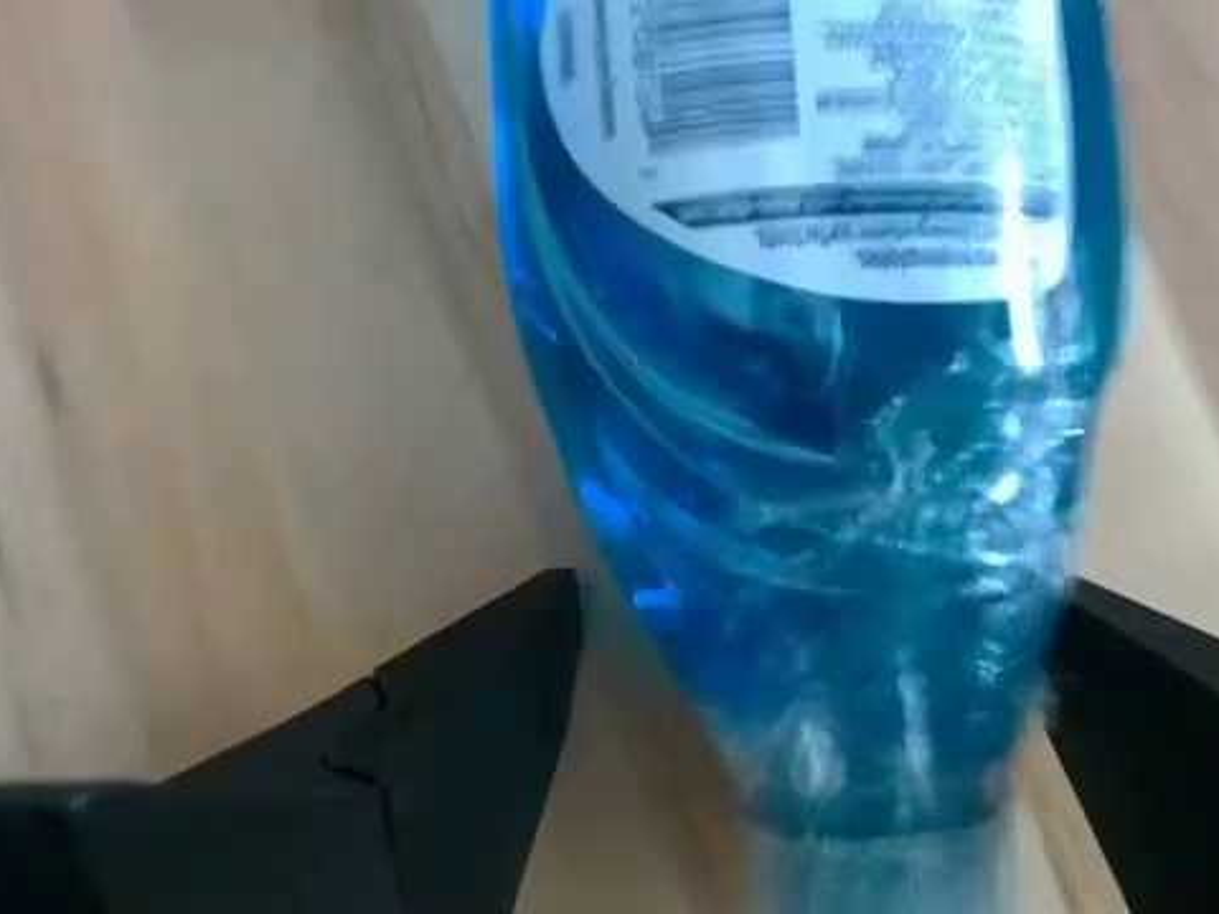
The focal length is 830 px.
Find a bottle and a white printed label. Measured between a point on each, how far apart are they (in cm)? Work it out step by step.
Bottle: at (811, 206), depth: about 7.8 cm
White printed label: at (824, 138), depth: about 7.8 cm
Gap in the image plane: about 0.7 cm
Depth gap = 7.8 - 7.8 = 0.0 cm
Total distance = sqrt(gap in the image plane^2 + depth gap^2) = sqrt(0.7^2 + 0.0^2) = 0.7 cm
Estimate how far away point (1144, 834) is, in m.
0.080
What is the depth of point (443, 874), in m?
0.067
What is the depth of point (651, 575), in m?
0.087
